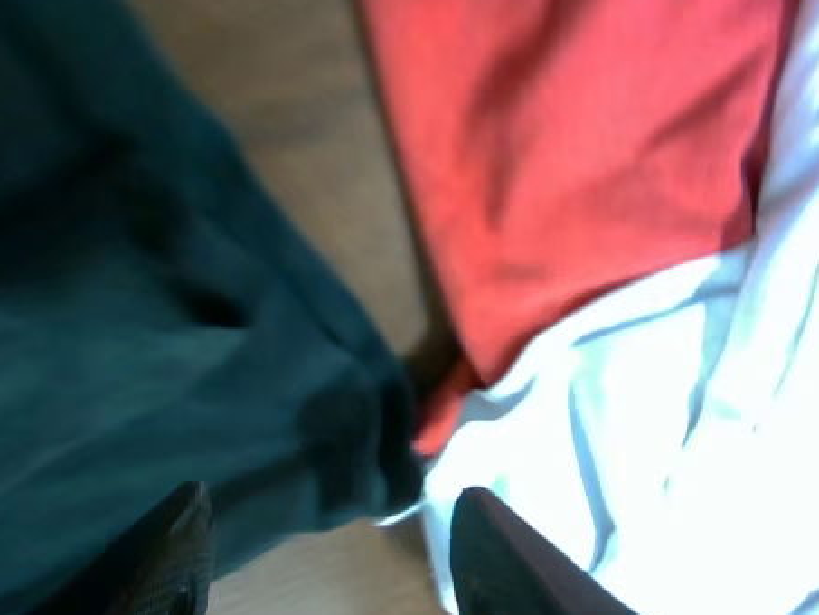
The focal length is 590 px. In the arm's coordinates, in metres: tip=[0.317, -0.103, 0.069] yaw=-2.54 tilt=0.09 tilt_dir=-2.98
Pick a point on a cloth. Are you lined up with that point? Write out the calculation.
Cloth: at (687, 433)
Spot straight below the gripper: (311, 305)
Offset right in the picture ≈ 0.107 m
Offset up in the picture ≈ -0.036 m
Picture right, in the arm's axes = (cos(yaw), sin(yaw)) = (cos(-2.54), sin(-2.54)) = (-0.824, -0.566)
Picture up, in the arm's axes = (-sin(yaw), cos(yaw)) = (0.566, -0.824)
Move = offset right · picture right + offset up · picture up = 0.107 · (-0.824, -0.566) + (-0.036) · (0.566, -0.824) = (-0.109, -0.031) m
Target = tip + move = (0.317, -0.103) + (-0.109, -0.031) = (0.208, -0.134) m
Length of the move = √((-0.109)² + (-0.031)²) = 0.113 m
Lined up (within 0.02 m)? 0.113 ≥ 0.02, so no
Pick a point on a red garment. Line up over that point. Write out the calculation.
Red garment: at (579, 84)
Spot straight below the gripper: (311, 305)
Offset right in the picture ≈ 0.057 m
Offset up in the picture ≈ 0.059 m
Picture right, in the arm's axes = (cos(yaw), sin(yaw)) = (cos(-2.54), sin(-2.54)) = (-0.824, -0.566)
Picture up, in the arm's axes = (-sin(yaw), cos(yaw)) = (0.566, -0.824)
Move = offset right · picture right + offset up · picture up = 0.057 · (-0.824, -0.566) + 0.059 · (0.566, -0.824) = (-0.014, -0.081) m
Target = tip + move = (0.317, -0.103) + (-0.014, -0.081) = (0.303, -0.184) m
Length of the move = √((-0.014)² + (-0.081)²) = 0.082 m
Already lined up (within 0.02 m)? 0.082 ≥ 0.02, so no
